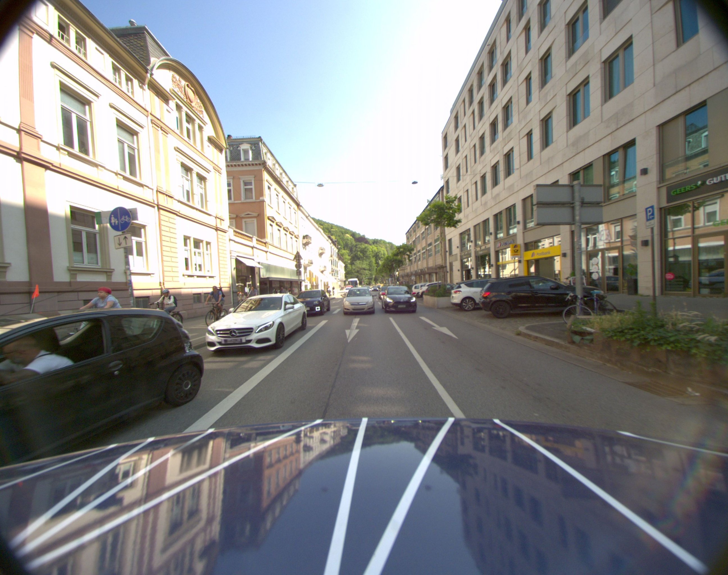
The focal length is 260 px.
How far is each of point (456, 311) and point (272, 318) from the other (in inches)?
431

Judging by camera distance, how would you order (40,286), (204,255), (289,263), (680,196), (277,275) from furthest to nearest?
(289,263)
(277,275)
(204,255)
(680,196)
(40,286)

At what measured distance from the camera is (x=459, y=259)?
36380 millimetres

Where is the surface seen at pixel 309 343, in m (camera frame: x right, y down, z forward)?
(-1.70, 1.60, 7.77)

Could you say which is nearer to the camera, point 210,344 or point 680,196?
point 210,344

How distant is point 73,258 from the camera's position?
9.25 metres

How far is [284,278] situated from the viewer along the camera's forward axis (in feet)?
102

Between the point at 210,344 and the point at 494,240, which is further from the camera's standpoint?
the point at 494,240

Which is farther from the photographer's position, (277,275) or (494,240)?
(277,275)

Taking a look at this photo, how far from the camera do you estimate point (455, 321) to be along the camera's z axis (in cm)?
1137

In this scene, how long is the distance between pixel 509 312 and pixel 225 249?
60.6 ft

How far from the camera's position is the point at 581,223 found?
23.1 ft

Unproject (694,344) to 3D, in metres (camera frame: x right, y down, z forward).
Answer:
(4.81, 0.79, 3.73)

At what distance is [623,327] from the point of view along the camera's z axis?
523 centimetres

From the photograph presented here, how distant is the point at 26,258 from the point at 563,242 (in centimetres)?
2538

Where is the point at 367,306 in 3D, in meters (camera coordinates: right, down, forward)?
(0.10, 0.87, 13.93)

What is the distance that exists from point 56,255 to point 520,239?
89.2 feet

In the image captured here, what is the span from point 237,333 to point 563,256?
1985cm

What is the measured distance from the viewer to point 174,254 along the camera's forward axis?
13.7m

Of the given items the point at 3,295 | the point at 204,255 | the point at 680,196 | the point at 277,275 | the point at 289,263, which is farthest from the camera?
the point at 289,263

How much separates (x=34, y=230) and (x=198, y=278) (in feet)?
25.8

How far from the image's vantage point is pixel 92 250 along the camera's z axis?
33.2ft

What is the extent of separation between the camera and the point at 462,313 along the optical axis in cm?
1346
